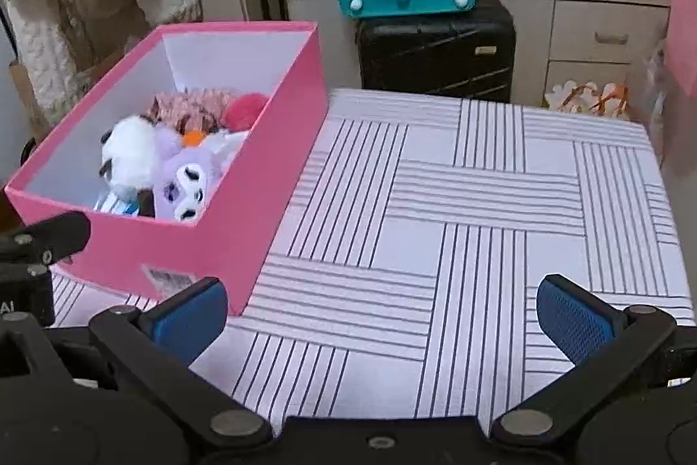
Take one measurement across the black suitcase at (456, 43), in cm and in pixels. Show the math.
True size ≈ 35.9 cm
Edge pixels: (356, 33), (514, 49)
Size in the image = sqrt((514 - 356)^2 + (49 - 33)^2) = 159 px
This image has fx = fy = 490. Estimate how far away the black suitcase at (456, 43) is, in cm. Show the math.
Distance from the camera = focal length * true size / size in the image = 490 * 35.9 / 159 = 110.6 cm
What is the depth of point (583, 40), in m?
1.25
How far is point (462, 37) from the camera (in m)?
1.03
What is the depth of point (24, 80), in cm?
124.7
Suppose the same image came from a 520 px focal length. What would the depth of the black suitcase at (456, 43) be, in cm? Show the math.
Distance from the camera = focal length * true size / size in the image = 520 * 35.9 / 159 = 117.4 cm
